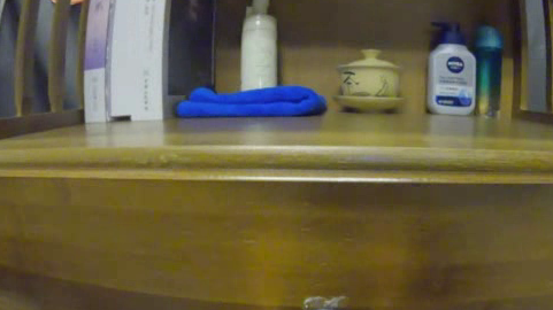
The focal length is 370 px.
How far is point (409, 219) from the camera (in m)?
0.13
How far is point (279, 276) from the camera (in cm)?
13.6
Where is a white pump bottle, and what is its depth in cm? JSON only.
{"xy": [259, 41], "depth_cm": 41.2}
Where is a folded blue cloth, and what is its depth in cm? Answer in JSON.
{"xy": [251, 102], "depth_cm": 33.6}
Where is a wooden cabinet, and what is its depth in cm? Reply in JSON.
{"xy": [336, 240], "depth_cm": 13.3}
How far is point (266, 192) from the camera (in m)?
0.13
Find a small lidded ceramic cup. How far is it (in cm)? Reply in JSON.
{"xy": [369, 77], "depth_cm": 39.4}
